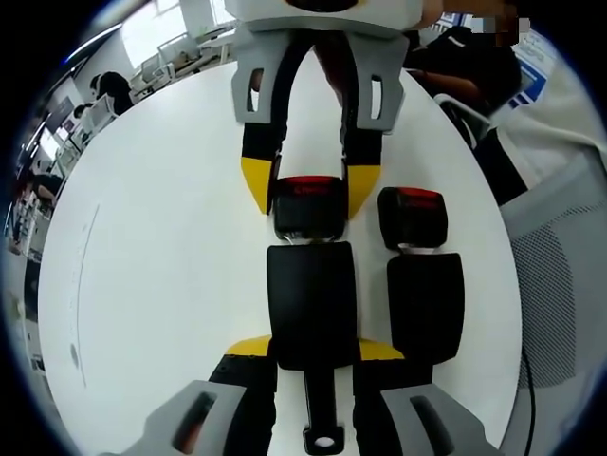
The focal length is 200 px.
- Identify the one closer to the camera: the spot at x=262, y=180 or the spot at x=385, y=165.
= spot at x=262, y=180
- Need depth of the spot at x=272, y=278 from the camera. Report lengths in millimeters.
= 105
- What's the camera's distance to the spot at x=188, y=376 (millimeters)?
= 104
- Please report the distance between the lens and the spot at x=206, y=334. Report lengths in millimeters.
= 120
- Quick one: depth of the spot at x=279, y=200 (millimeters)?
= 130
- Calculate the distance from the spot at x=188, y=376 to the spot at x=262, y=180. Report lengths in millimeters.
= 153
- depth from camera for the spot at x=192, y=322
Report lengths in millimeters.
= 122
